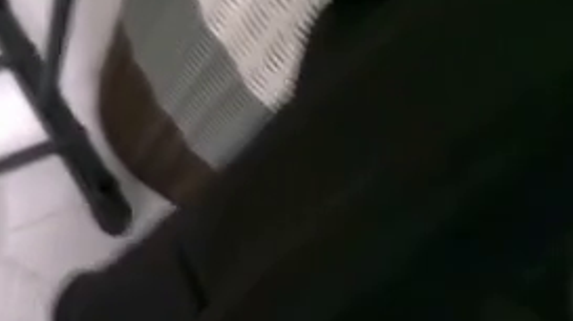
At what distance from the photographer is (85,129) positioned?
2.716ft

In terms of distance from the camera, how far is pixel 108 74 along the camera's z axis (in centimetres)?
80.1

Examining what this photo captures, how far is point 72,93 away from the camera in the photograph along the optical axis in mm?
863

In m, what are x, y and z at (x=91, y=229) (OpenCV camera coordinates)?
(-0.231, 0.081, 0.780)

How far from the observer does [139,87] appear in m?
0.715

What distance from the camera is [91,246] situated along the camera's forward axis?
2.526 feet

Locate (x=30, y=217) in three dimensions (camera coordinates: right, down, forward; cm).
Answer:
(-29.8, 6.5, 75.7)

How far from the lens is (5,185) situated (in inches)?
30.07

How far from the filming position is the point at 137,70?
27.85 inches

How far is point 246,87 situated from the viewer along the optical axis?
568 millimetres

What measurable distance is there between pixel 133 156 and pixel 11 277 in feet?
0.667

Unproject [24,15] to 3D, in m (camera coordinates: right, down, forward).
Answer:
(-0.360, -0.203, 0.905)

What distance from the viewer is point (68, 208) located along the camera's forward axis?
783 millimetres
